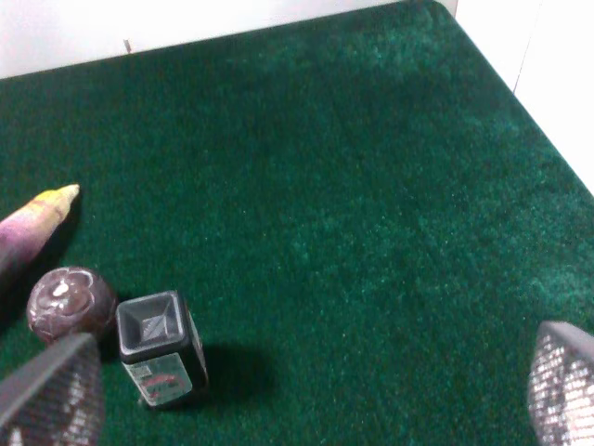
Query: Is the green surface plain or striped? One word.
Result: Plain
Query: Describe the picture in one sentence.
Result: A small dark boxy object with a label, a round purplish-brown object and a long purple and yellow object sit on the left of a dark green surface, with blurry gripper fingers at the lower corners.
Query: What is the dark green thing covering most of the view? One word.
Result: Cloth
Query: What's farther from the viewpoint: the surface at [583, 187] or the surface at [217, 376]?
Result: surface at [583, 187]
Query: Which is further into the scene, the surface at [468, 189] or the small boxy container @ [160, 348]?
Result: surface at [468, 189]
